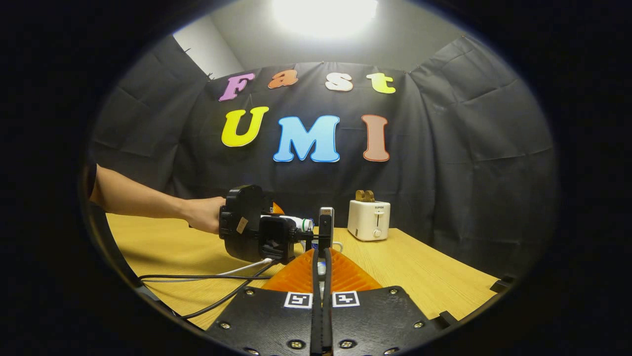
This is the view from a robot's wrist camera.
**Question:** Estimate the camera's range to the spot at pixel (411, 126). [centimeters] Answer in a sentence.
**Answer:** From where the picture was taken, the spot at pixel (411, 126) is about 76.1 centimeters away.

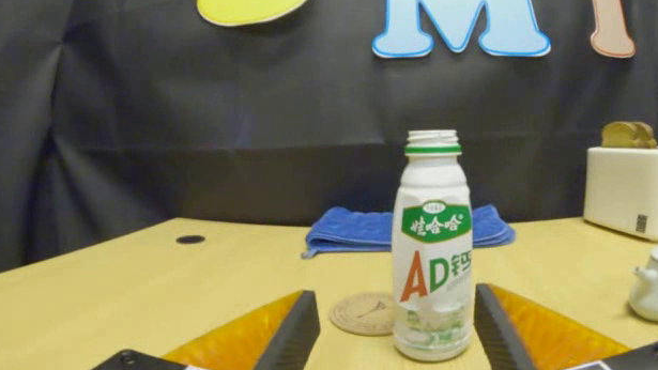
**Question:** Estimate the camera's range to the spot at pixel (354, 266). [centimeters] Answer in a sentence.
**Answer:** From where the picture was taken, the spot at pixel (354, 266) is about 50.4 centimeters away.

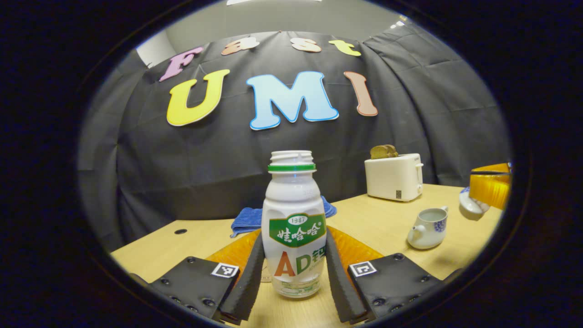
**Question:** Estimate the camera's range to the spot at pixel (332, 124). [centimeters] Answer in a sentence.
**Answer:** From where the picture was taken, the spot at pixel (332, 124) is about 60.0 centimeters away.

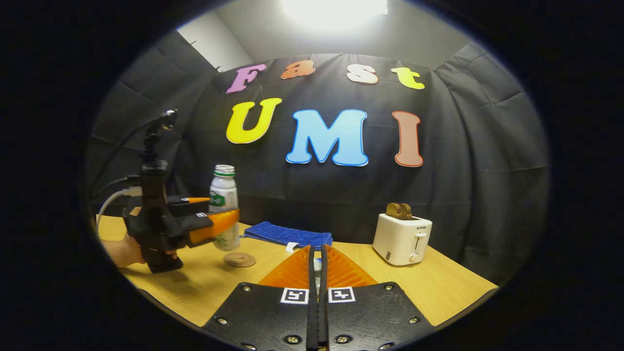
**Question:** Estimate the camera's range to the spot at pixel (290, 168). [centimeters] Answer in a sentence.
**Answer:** From where the picture was taken, the spot at pixel (290, 168) is about 68.4 centimeters away.

